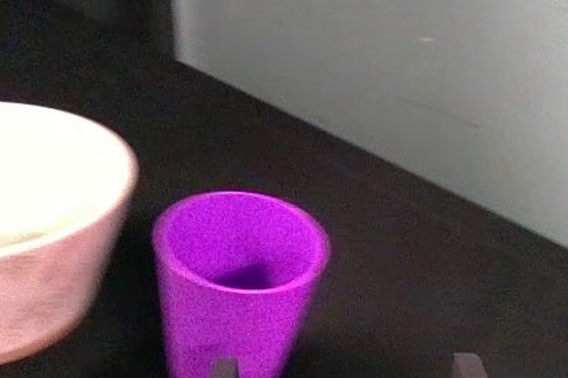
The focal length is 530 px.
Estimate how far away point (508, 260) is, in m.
0.373
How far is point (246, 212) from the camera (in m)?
0.241
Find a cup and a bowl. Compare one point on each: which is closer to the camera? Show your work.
Cup: pixel (239, 255), depth ~ 25.1 cm
Bowl: pixel (7, 195), depth ~ 28.5 cm
Comparison: 25.1 < 28.5
Closer: cup
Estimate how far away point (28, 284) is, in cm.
19.4
